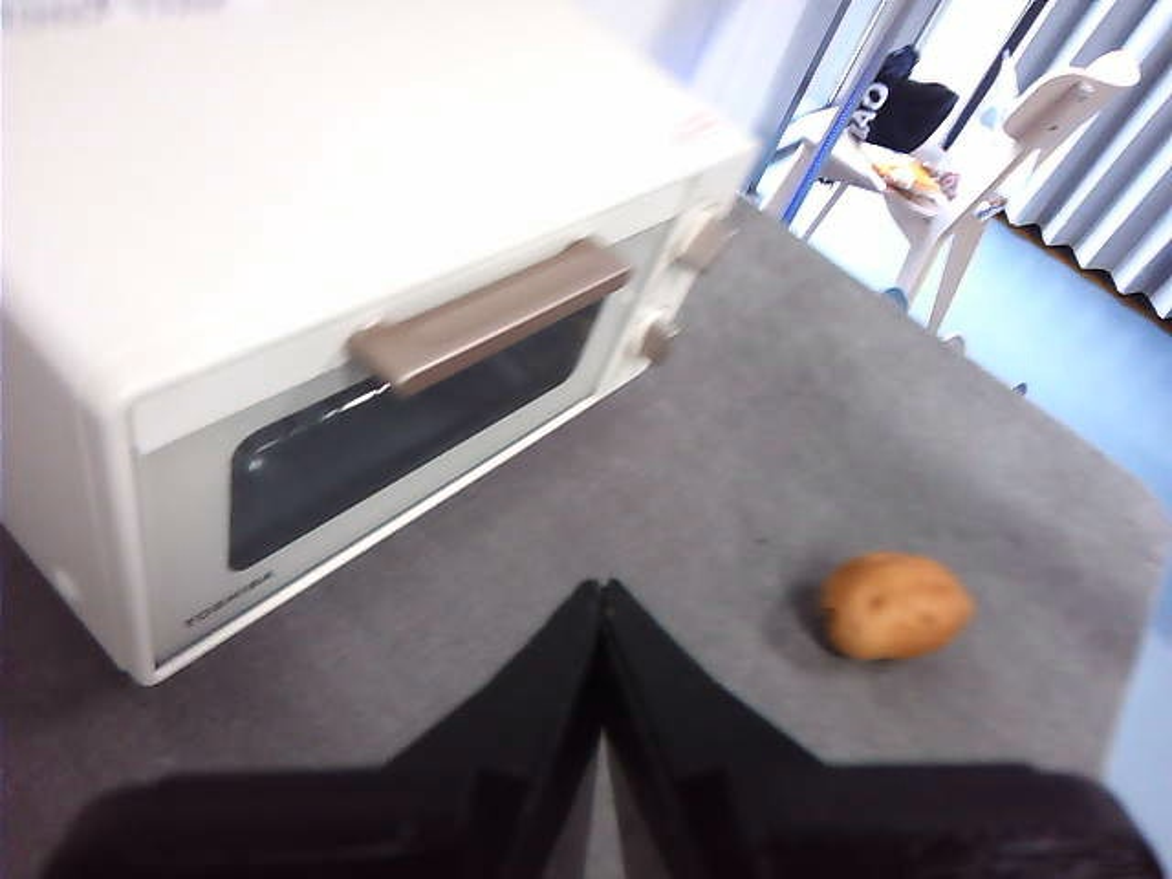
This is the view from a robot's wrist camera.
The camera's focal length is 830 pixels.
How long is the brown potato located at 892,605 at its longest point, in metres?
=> 0.092 m.
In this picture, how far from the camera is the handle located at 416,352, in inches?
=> 11.4 in.
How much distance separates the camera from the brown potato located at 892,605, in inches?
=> 18.8 in.
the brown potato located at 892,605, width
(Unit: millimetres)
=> 59 mm.
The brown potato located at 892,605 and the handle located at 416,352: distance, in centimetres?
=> 32.3 cm.
